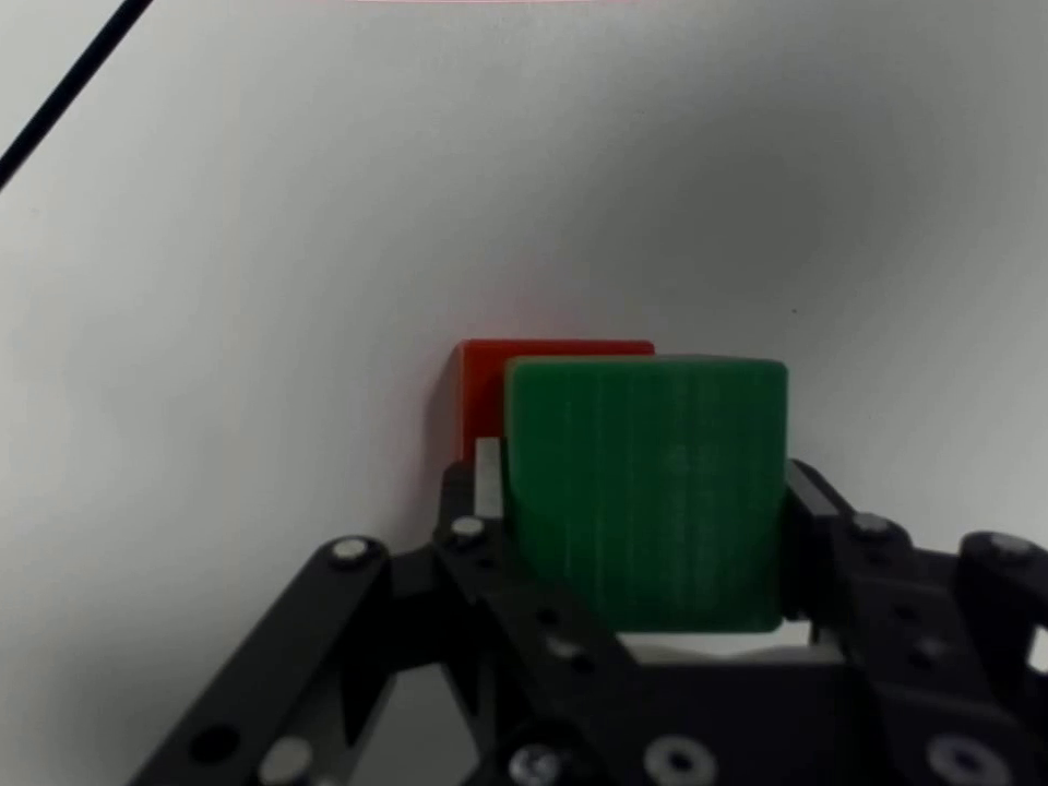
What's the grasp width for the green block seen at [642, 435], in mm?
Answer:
Around 50 mm, I'd say.
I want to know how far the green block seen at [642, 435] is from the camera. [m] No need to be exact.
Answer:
The camera is 0.14 m from the green block seen at [642, 435].
